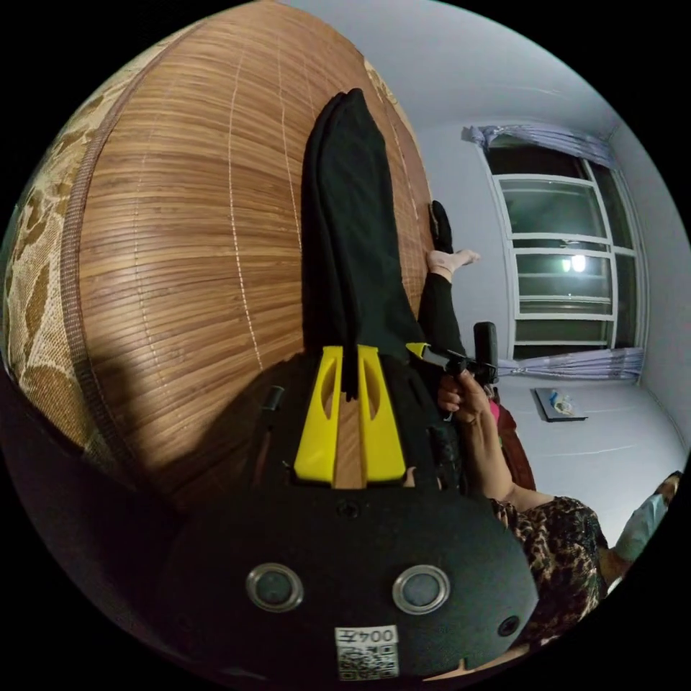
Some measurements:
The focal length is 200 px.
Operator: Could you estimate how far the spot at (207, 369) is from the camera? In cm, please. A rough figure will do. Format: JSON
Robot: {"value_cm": 14}
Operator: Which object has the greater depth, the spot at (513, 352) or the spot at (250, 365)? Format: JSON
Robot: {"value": "spot at (513, 352)"}
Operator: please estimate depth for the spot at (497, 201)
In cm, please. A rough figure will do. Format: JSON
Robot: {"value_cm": 182}
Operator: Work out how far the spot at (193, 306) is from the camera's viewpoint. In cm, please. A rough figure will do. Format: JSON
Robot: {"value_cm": 13}
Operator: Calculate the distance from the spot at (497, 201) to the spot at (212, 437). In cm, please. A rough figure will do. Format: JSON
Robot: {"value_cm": 341}
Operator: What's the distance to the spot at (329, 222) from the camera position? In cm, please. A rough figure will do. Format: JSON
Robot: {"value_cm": 23}
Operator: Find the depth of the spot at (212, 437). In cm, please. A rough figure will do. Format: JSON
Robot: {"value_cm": 14}
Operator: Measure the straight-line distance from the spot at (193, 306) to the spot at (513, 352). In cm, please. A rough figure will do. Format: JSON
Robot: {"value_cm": 336}
